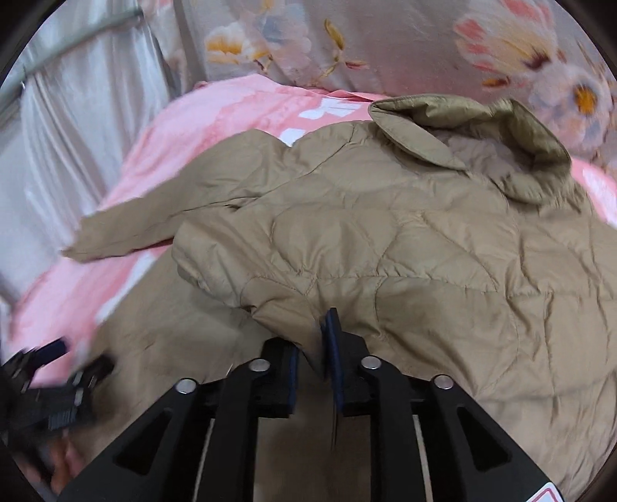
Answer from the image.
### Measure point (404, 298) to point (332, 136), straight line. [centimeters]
23.9 cm

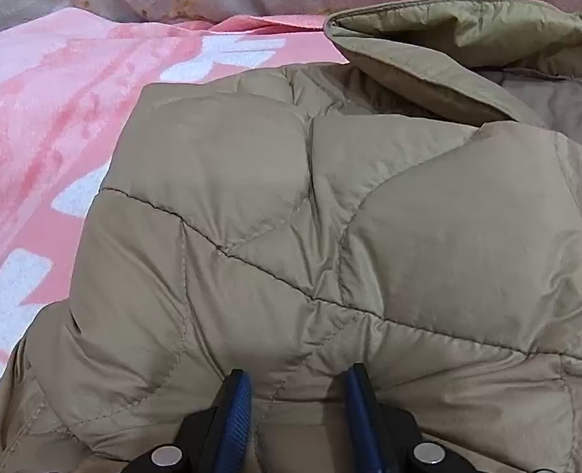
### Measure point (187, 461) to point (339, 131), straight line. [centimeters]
13.0 cm

